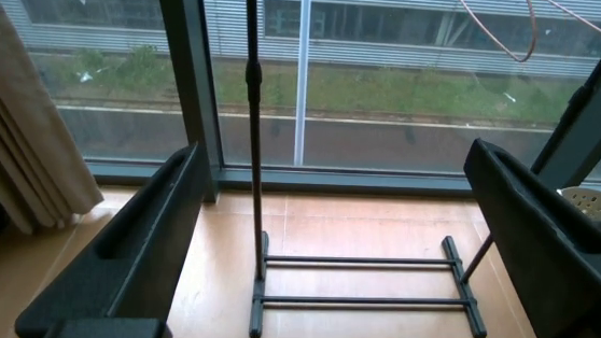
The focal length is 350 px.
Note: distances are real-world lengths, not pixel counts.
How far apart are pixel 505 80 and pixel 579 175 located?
530 mm

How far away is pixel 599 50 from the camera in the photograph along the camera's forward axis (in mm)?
1215

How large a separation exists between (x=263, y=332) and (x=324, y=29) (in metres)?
1.037

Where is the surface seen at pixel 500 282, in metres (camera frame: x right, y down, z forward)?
(0.767, 0.436, 1.316)

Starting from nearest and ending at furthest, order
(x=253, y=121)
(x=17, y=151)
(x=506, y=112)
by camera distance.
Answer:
(x=253, y=121) → (x=17, y=151) → (x=506, y=112)

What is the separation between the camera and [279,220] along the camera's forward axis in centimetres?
147.9

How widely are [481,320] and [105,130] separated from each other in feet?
5.339

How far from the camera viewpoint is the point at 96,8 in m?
1.153

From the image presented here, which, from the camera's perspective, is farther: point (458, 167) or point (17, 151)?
point (458, 167)

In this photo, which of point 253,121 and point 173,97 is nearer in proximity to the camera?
point 253,121

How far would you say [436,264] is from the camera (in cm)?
136.0

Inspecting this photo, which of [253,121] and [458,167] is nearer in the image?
[253,121]

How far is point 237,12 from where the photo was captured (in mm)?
1155

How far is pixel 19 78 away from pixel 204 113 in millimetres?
525

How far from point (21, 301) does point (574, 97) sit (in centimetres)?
218.0

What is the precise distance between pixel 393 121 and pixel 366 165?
26.4 centimetres

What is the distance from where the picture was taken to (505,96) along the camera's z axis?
1.348 m

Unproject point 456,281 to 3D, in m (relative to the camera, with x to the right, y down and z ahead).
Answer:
(0.590, 0.426, 1.308)

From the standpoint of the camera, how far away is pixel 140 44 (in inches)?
48.70

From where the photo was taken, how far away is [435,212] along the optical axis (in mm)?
1551

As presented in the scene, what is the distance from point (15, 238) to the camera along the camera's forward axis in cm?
141.1

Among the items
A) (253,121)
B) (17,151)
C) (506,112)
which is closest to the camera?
(253,121)

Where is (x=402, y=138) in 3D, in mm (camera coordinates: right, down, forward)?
(438, -134, 1499)
